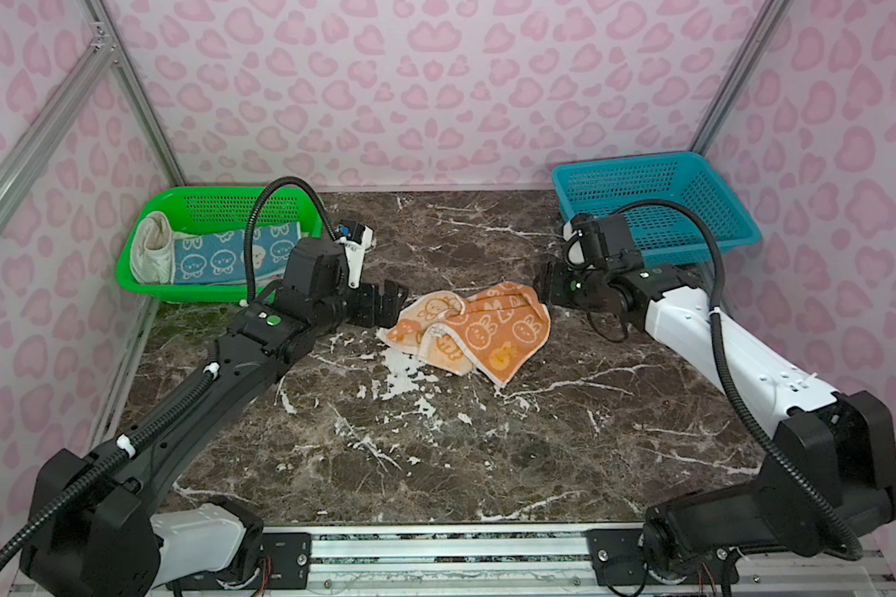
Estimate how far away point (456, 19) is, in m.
0.958
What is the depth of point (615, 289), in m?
0.621
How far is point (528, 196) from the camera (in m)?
1.218
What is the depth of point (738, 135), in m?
1.068
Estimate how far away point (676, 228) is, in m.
1.145
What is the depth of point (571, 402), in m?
0.904
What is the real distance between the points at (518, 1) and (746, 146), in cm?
54.9
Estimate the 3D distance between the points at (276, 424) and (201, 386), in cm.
42.6
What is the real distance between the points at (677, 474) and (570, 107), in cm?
71.3
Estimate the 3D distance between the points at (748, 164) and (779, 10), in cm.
28.4
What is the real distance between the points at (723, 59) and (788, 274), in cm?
43.0
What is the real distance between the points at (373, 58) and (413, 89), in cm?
10.6
